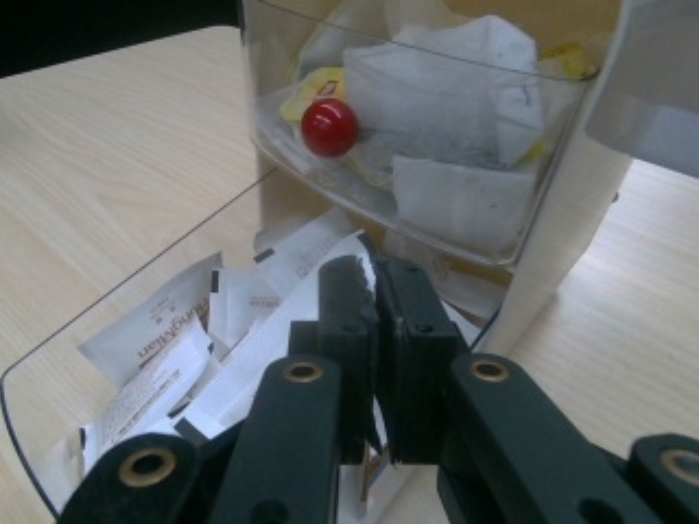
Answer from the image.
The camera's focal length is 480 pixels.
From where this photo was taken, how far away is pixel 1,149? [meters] 0.376 meters from the camera.
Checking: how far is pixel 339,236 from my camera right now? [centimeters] 21.3 centimeters or so.
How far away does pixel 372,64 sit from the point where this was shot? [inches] Roughly 5.4 inches.
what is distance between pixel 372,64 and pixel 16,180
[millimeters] Looks like 334 millimeters.
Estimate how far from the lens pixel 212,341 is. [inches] Its depth is about 7.5 inches.
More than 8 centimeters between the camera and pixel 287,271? yes
